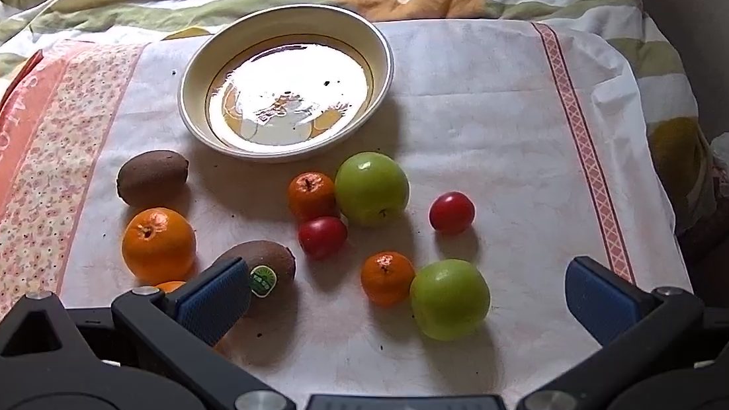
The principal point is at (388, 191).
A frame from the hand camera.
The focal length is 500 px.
pos of the green apple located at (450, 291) relative to cam, x right, y up, z backward, in cm
Answer:
(2.9, -9.1, -29.4)
